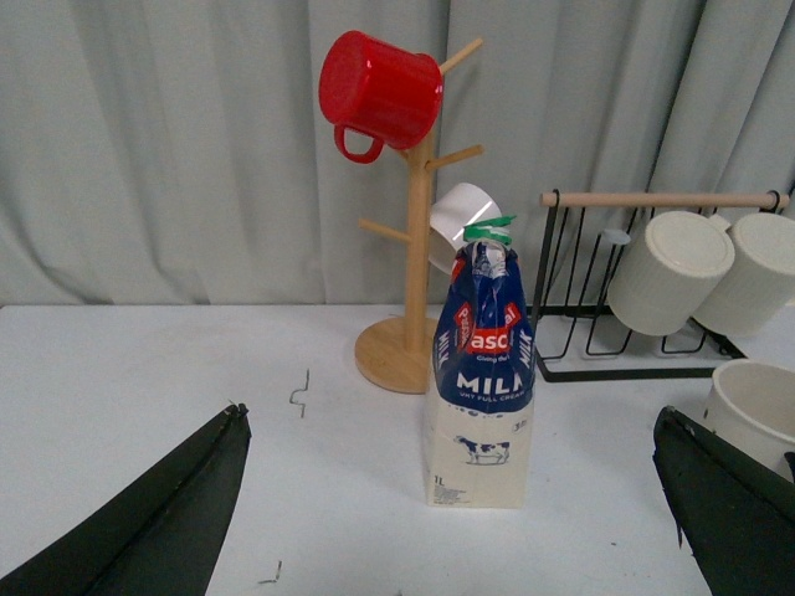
the milk at <483, 373> lateral displacement relative to the gripper (millimeters; count left as positive): -43
the milk at <483, 373> depth along approach from the jaw tips (millimeters): 162
